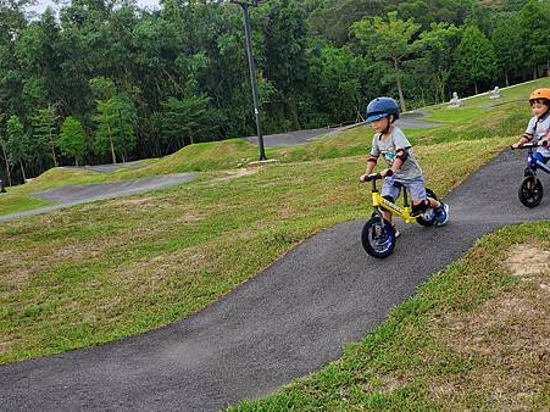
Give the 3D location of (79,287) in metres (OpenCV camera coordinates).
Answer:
(-3.33, 1.39, 9.63)

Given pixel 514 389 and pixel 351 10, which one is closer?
pixel 514 389

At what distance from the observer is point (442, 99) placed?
53.6 m

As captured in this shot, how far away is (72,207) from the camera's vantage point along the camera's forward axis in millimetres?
16479

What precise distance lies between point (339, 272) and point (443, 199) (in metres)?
4.03

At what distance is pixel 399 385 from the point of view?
4.02m

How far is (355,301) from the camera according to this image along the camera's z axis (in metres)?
5.72

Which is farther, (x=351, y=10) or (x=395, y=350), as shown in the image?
(x=351, y=10)

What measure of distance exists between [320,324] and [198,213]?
349 inches

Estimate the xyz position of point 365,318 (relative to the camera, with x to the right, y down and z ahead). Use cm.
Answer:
(85, 106, 526)

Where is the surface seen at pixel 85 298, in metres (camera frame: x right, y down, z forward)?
(-3.00, 1.46, 8.94)

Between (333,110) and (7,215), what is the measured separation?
135 feet

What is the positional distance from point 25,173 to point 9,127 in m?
7.58

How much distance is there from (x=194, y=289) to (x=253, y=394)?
373 centimetres

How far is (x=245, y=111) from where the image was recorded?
48722mm

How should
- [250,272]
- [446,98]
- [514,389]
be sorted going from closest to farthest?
[514,389], [250,272], [446,98]

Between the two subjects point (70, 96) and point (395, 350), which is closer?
point (395, 350)

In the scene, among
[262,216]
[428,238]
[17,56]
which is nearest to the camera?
[428,238]

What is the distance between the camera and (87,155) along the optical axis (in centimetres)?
4732

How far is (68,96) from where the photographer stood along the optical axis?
149 ft

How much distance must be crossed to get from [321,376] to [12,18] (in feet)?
168

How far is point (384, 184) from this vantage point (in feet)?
21.8

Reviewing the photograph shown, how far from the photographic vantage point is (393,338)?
468cm
